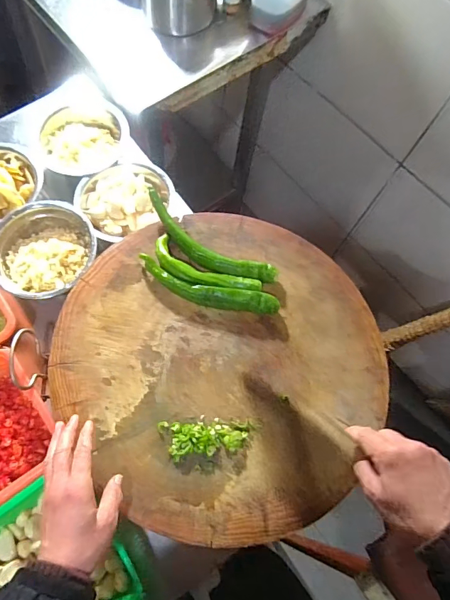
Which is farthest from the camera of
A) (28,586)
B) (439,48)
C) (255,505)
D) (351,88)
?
(351,88)

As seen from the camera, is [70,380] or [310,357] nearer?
[70,380]

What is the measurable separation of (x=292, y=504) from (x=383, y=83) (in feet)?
2.838

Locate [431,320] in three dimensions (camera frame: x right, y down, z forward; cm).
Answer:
(46.6, 5.3, 104.2)

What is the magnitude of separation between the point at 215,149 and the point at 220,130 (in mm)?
67

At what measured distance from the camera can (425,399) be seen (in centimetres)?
143.0

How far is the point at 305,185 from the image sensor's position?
1.307 meters

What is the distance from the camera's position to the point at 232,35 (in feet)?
2.953

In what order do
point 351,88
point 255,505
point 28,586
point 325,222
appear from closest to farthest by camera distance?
point 28,586 → point 255,505 → point 351,88 → point 325,222

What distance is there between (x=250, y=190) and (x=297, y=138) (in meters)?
0.283

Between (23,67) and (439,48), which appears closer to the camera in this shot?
(439,48)

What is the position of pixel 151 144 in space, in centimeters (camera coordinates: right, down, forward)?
(-17.9, -36.1, 95.9)

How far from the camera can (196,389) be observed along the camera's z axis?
0.499 m

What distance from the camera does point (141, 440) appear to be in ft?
1.531

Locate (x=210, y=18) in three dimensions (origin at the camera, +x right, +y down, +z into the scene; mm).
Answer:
(-39, -559, 846)

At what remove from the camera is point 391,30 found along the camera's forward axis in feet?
2.812

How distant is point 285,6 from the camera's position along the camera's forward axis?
0.826 meters

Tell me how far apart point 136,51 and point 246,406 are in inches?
31.71

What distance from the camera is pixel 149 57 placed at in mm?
903

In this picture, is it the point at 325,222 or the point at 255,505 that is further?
the point at 325,222

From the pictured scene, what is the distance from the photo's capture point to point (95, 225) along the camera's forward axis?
616 millimetres

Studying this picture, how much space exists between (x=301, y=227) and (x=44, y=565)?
4.088 ft

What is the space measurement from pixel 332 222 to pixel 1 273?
1.000m
